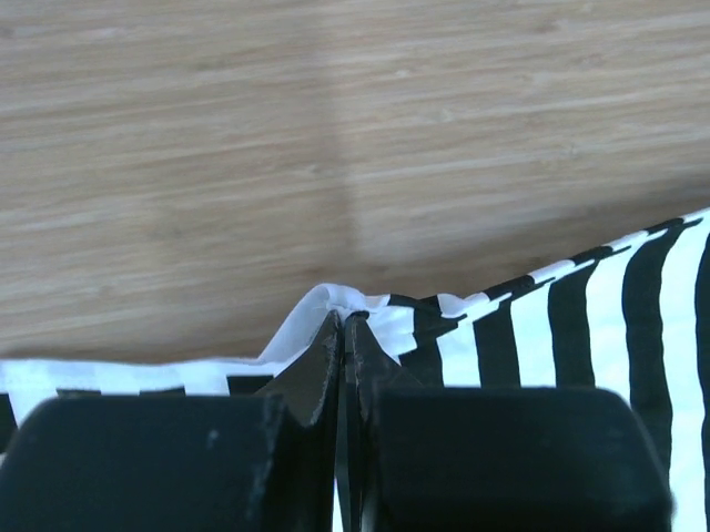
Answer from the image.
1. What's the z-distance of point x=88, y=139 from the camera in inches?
Roughly 7.3 inches
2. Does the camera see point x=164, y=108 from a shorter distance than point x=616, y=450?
No
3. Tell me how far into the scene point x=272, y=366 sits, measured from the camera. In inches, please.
Roughly 7.7 inches
